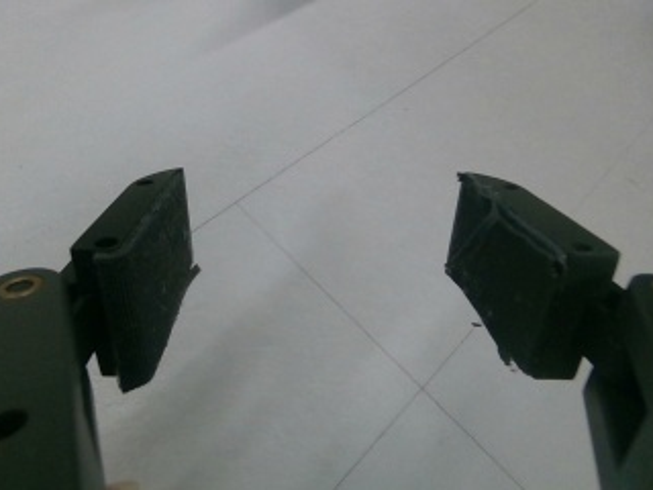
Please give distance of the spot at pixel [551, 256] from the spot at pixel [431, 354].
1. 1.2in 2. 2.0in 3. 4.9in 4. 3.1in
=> 4
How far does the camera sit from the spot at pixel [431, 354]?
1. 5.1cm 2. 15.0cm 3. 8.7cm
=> 2
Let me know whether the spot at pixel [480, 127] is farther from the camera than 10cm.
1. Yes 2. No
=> 1
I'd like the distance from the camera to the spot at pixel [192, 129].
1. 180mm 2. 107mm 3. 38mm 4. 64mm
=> 1
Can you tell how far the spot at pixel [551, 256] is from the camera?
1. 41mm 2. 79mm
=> 2
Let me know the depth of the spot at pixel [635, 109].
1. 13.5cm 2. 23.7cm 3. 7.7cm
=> 2
